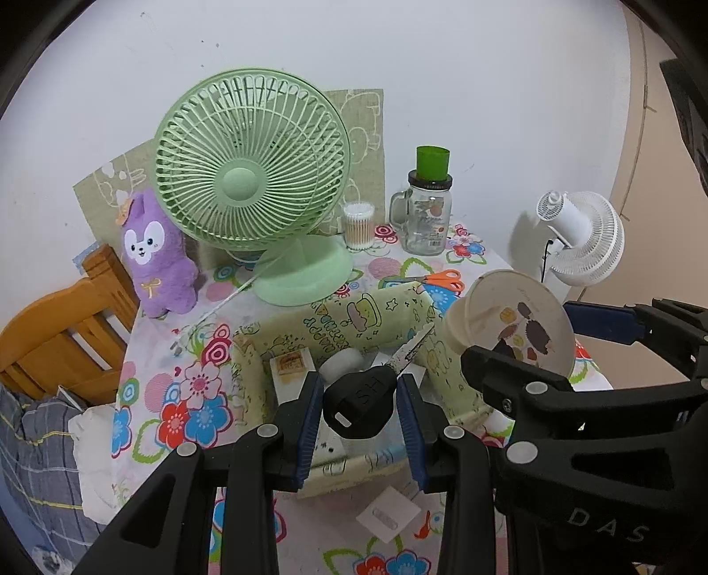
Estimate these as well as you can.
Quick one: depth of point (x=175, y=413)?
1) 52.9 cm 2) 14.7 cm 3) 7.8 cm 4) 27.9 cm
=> 4)
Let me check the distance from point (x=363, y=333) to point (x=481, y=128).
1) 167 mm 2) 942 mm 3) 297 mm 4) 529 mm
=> 4)
